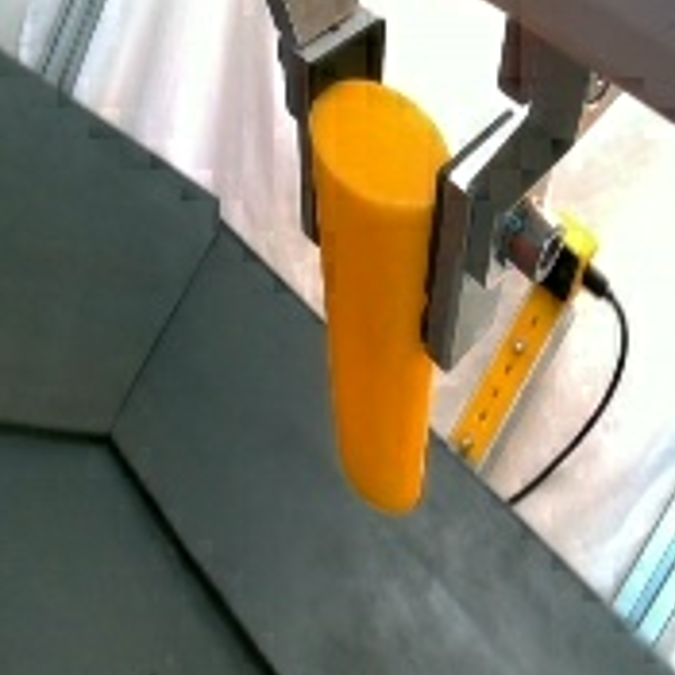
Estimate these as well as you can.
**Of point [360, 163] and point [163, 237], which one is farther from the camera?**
point [163, 237]

